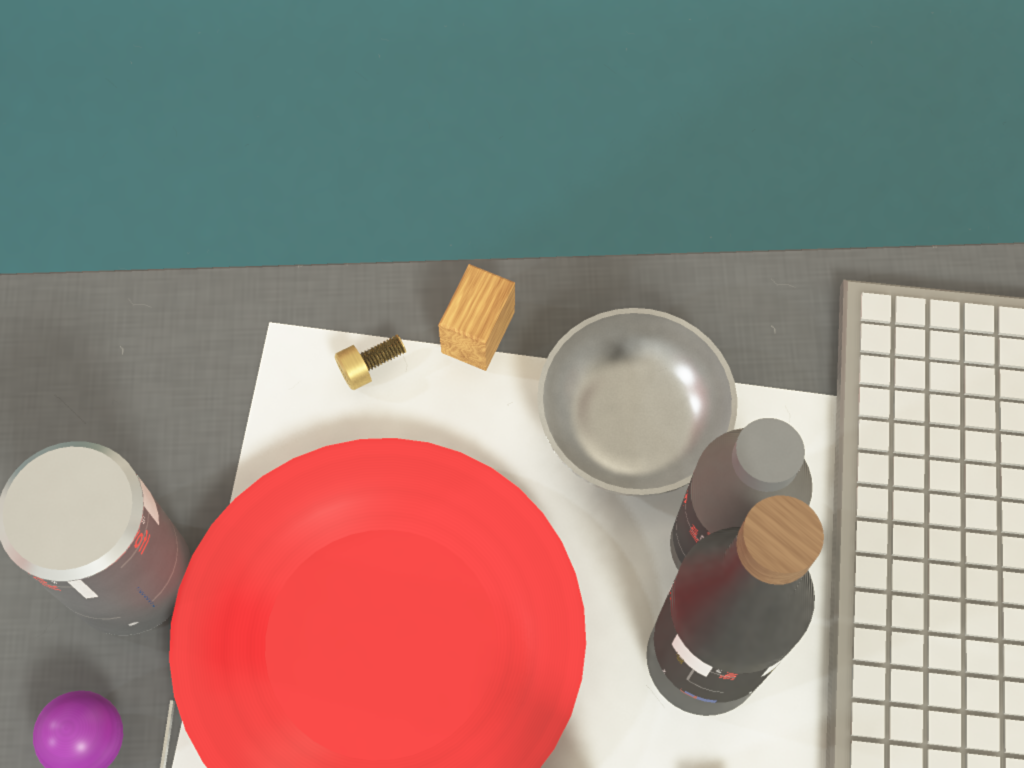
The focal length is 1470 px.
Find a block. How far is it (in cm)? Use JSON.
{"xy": [477, 317], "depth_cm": 78.8}
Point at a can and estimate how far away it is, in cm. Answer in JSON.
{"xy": [94, 537], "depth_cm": 65.8}
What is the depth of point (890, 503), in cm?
77.9
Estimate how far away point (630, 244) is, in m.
1.658
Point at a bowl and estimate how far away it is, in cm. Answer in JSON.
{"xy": [635, 400], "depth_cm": 81.1}
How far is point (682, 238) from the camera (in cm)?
166.1
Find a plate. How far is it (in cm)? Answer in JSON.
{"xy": [378, 618], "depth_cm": 76.5}
